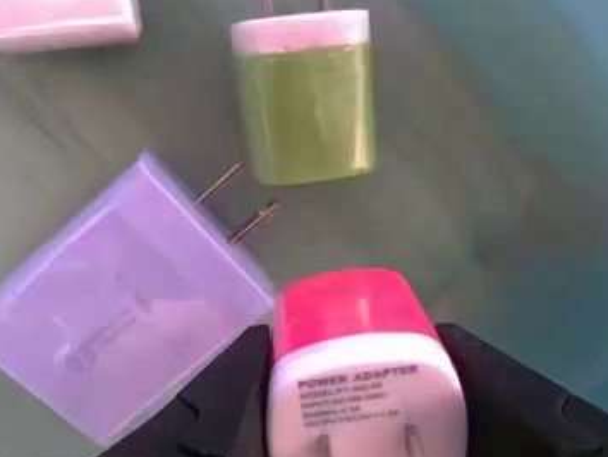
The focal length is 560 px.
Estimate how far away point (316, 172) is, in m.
0.12
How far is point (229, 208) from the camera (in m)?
0.15
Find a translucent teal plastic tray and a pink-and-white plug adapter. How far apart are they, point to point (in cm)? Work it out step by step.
Translucent teal plastic tray: at (576, 165), depth ≈ 15.2 cm
Pink-and-white plug adapter: at (363, 392), depth ≈ 8.0 cm
Difference in the image plane ≈ 7.8 cm
Depth difference = 15.2 - 8.0 = 7.2 cm
Straight-line distance = sqrt(difference in the image plane^2 + depth difference^2) = sqrt(7.8^2 + 7.2^2) = 10.6 cm
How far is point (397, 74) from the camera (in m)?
0.15
